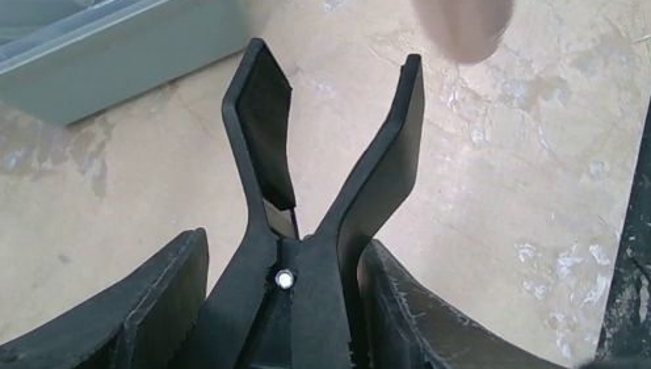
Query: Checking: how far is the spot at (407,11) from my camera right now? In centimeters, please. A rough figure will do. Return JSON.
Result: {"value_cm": 45}
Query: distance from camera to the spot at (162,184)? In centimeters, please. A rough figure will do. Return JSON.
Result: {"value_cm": 43}
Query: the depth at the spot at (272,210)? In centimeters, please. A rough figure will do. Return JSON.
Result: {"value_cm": 12}
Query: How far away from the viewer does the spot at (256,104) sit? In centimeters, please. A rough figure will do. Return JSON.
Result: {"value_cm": 13}
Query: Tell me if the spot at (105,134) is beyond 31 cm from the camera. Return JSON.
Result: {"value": true}
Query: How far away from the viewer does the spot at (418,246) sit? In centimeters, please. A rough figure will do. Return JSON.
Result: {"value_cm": 38}
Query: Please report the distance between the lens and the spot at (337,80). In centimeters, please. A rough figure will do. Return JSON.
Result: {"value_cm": 44}
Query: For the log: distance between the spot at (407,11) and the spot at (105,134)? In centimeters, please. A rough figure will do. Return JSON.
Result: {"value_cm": 27}
